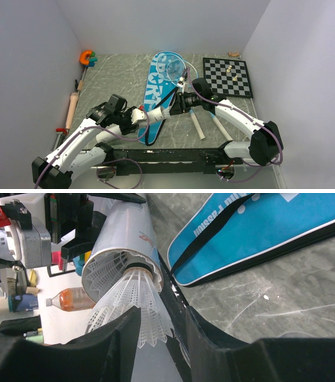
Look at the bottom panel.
Given the point at <280, 244> and the long white tube near <124, 235>, return the one farther from the camera.
The point at <280, 244>
Is it the case that the point at <57, 314> is closer to the camera than the point at <227, 226>? True or false?
False
I want to know how far the point at <47, 314> is from the camera. Give it in m.
2.307 m
Determine whether the point at <43, 286> or the point at <100, 307> is closer to the camera.
The point at <100, 307>
Measure the straight-line distance from the point at <19, 228> to the point at <47, 314>. Give it in m.
2.617 m
quick q: the point at <19, 228> under 0.3 m from the cam? True or false?
True
Please compute the straight-line distance between the long white tube near <124, 235> and the point at <227, 226>. Give it in m.
0.180 m
Based on this photo, what's the distance between the point at <57, 314> and the point at <43, 286>? Give it in m.
0.650 m
